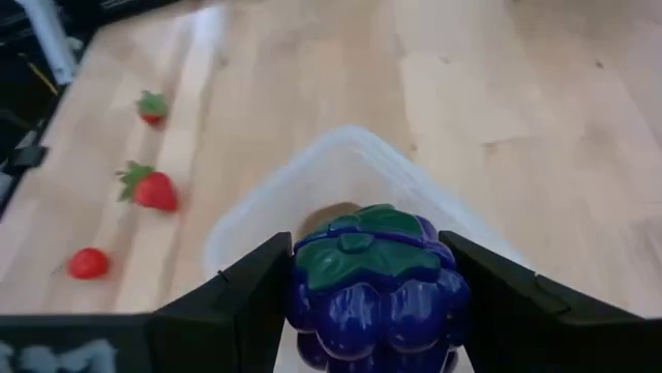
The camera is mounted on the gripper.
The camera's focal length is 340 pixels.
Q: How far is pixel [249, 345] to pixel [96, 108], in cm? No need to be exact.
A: They're about 44 centimeters apart.
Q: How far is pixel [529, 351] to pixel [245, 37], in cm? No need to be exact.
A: They're about 39 centimeters apart.
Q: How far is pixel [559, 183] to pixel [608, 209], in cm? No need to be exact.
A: They're about 3 centimeters apart.
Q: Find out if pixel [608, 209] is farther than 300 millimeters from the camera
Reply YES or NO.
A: NO.
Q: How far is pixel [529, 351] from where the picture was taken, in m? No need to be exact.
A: The depth is 0.06 meters.
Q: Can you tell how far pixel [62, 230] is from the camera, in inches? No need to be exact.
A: Somewhere near 12 inches.
